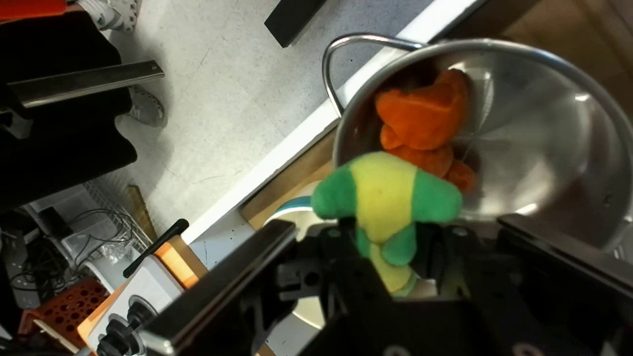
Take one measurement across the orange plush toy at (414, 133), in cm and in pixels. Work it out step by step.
Physical size ≈ 4.1 cm
Opposite edges: (380, 137), (458, 130)
Size in the image = √((458 − 380)² + (137 − 130)²) = 78 px
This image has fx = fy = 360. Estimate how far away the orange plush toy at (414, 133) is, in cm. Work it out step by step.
Distance from the camera = focal length × physical size / size in the image = 360 × 4.1 / 78 = 18.9 cm
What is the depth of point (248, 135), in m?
1.032
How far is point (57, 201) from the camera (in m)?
1.268
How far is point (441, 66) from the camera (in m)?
0.183
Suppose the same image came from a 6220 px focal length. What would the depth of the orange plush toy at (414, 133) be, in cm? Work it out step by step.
Distance from the camera = focal length × physical size / size in the image = 6220 × 4.1 / 78 = 326.9 cm
